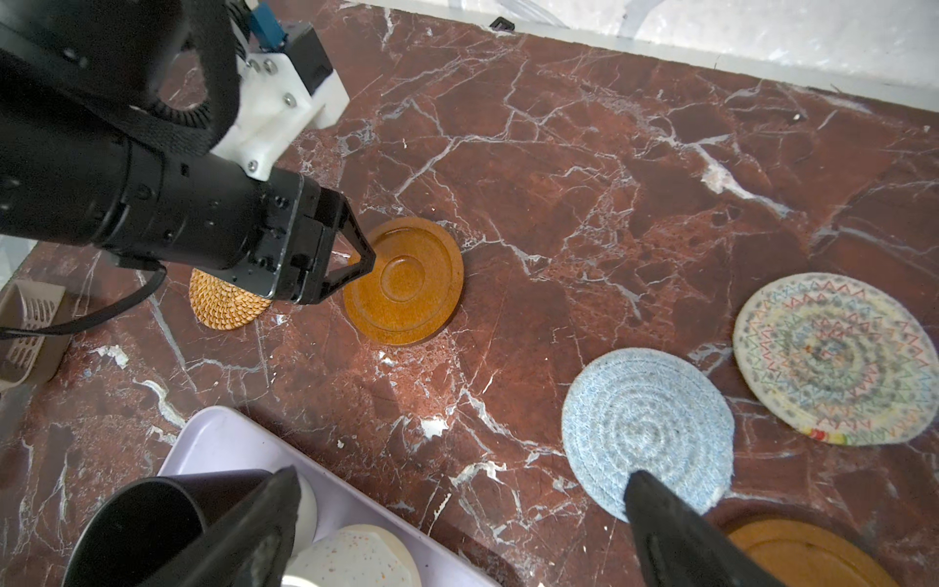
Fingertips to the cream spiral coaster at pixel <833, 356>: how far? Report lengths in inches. 10.8
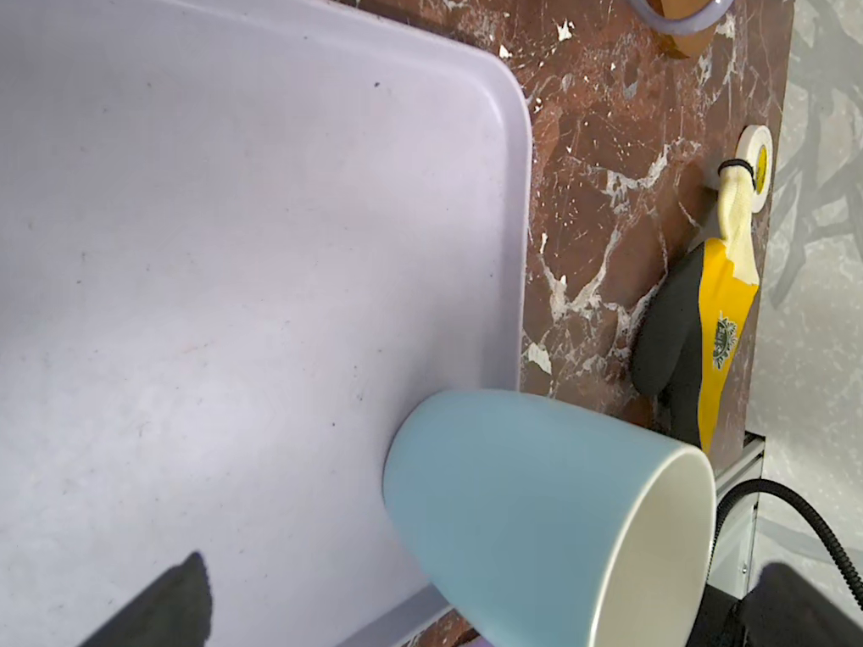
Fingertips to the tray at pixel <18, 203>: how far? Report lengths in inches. 5.1
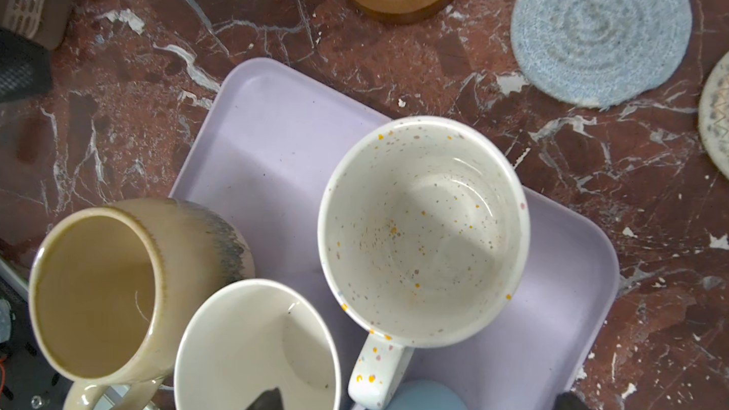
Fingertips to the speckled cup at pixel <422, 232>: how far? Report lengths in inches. 5.5
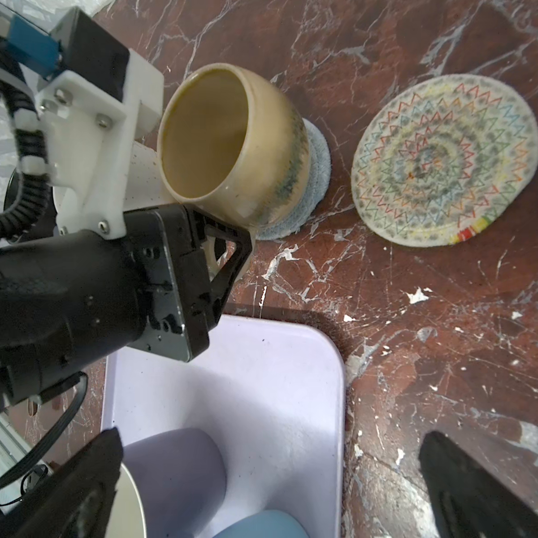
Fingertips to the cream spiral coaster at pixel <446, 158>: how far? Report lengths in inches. 7.6
